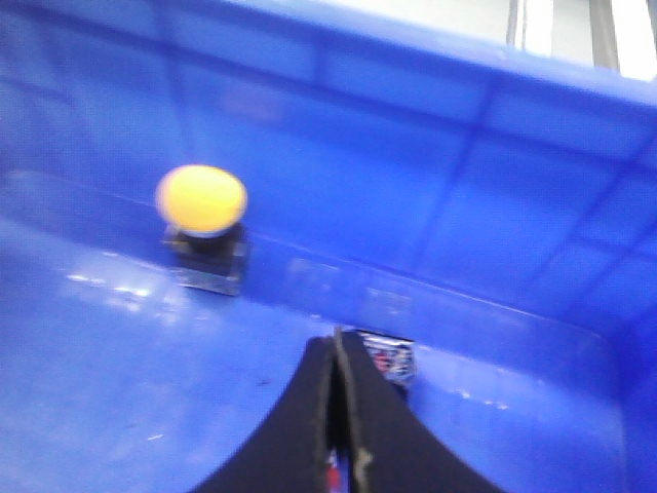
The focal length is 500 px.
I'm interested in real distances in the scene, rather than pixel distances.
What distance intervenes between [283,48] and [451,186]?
0.329 ft

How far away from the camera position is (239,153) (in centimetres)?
26.6

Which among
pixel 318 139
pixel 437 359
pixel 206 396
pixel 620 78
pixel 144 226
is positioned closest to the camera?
pixel 620 78

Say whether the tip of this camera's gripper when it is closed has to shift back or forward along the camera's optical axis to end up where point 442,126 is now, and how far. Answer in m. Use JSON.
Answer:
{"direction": "forward", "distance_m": 0.101}

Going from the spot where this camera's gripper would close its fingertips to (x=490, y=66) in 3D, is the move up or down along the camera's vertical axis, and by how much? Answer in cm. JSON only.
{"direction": "up", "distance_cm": 9.5}

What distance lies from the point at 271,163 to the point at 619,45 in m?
0.41

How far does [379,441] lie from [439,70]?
0.526ft

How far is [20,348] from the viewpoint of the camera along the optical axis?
0.27 meters

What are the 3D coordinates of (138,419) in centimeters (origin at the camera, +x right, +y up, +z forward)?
(-9.5, -9.3, 25.7)

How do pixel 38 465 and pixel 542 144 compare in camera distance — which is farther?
pixel 38 465

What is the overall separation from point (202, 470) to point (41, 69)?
0.21 m

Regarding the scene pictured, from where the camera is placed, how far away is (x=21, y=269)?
11.58 inches

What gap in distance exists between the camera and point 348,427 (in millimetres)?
82

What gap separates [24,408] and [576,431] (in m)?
0.29

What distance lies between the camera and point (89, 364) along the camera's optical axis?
0.884 ft

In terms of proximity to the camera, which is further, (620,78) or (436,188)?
(436,188)

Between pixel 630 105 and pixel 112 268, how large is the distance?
0.27 m

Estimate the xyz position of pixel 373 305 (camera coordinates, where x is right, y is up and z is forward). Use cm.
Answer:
(2.9, -4.3, 30.4)

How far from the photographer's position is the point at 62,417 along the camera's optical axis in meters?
0.26

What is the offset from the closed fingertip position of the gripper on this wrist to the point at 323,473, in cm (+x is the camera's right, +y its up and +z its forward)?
(-0.3, 0.1, -5.1)

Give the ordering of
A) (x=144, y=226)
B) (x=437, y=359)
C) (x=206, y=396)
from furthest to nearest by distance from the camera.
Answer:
(x=144, y=226), (x=437, y=359), (x=206, y=396)

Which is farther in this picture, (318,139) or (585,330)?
(585,330)

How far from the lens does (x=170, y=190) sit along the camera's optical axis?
0.24 meters

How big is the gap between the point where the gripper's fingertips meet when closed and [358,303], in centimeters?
18.9

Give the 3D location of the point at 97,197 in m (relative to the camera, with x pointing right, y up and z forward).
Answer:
(-0.147, 0.024, 0.328)

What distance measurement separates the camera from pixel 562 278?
10.92 inches

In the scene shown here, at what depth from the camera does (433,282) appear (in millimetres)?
311
